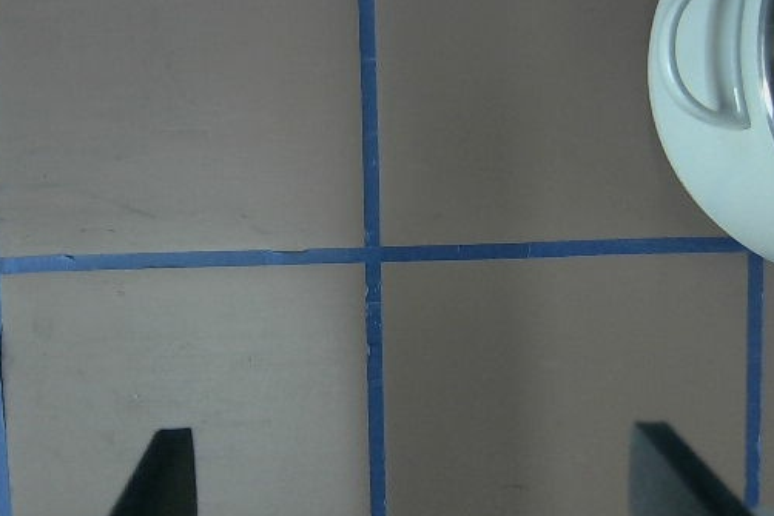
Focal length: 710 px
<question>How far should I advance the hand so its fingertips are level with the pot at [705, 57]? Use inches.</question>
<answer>~7.3 in.</answer>
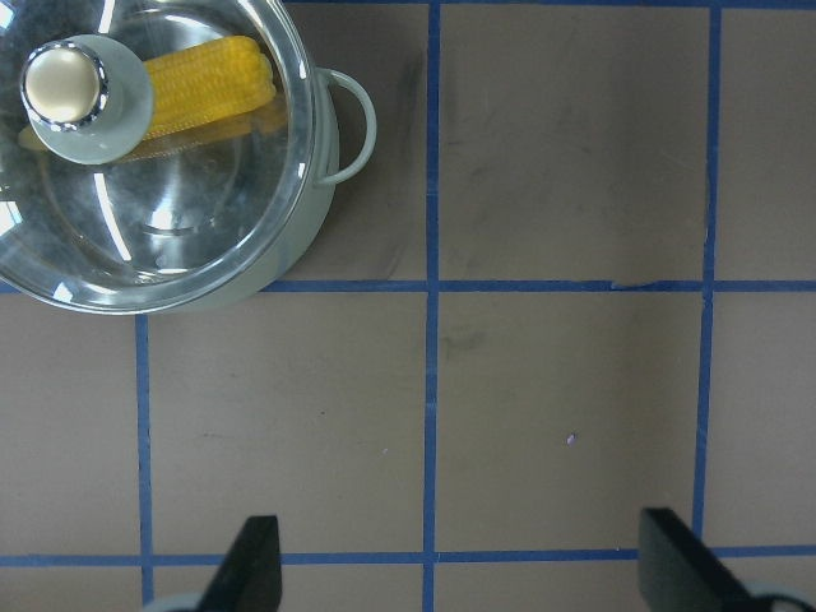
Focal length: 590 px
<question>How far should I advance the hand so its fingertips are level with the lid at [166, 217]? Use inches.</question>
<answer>~9.6 in.</answer>
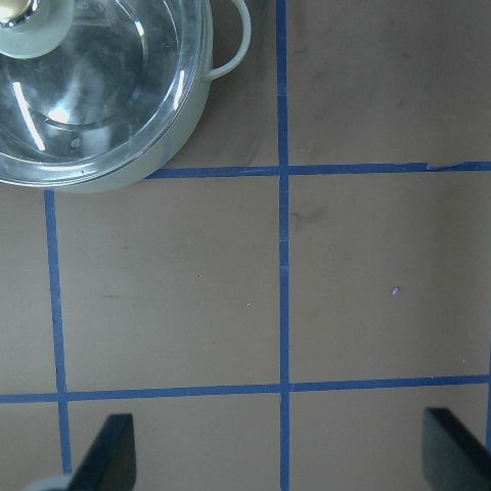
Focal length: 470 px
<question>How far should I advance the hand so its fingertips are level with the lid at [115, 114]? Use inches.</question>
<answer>~9.1 in.</answer>
